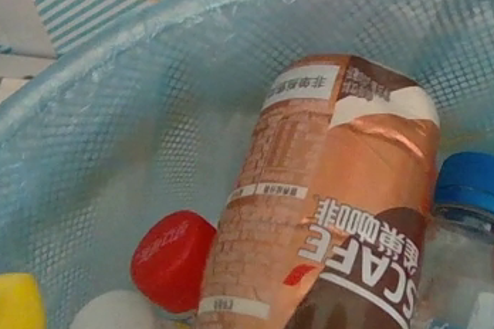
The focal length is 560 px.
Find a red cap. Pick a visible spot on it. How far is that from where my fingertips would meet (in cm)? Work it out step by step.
Where the fingertips would meet: at (282, 303), depth ≈ 9.3 cm
Red cap: at (173, 250), depth ≈ 17.3 cm
Ahead = object depth - fingertip depth = 17.3 - 9.3 = 8.0 cm
Right of the fingertips ≈ -3.3 cm
Down from the fingertips ≈ 1.4 cm
Distance = √(ahead² + right² + down²) = √(8.0² + (-3.3)² + 1.4²) = 8.8 cm
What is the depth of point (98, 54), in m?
0.145
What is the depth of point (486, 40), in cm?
18.0
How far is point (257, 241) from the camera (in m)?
0.145
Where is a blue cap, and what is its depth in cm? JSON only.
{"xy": [481, 182], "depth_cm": 19.3}
